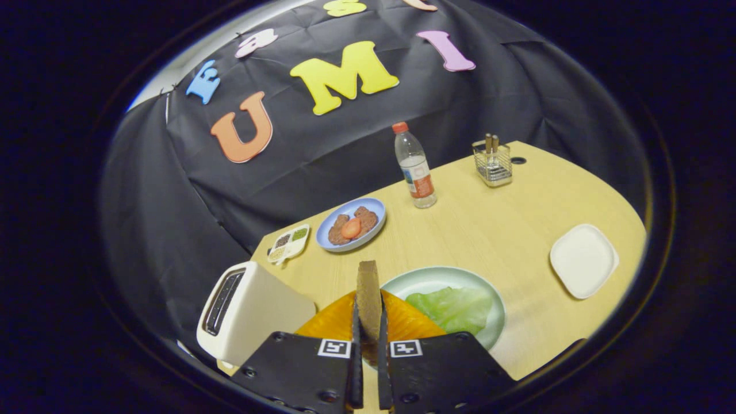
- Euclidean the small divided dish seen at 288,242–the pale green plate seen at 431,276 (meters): 0.487
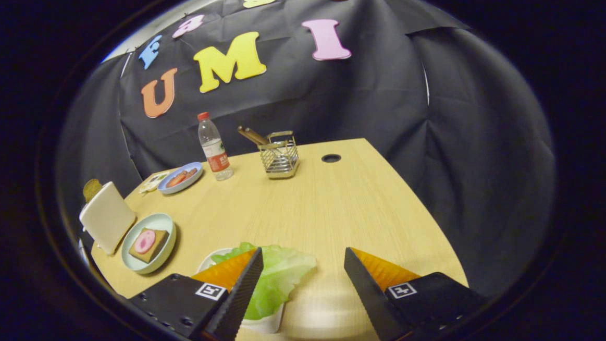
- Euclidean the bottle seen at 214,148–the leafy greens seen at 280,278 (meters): 0.433
